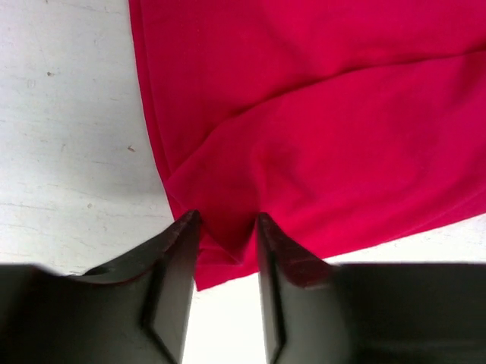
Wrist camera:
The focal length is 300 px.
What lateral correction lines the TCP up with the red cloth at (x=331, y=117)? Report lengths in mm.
Right: 52 millimetres.

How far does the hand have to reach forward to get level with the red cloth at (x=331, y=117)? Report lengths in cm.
3.9 centimetres.

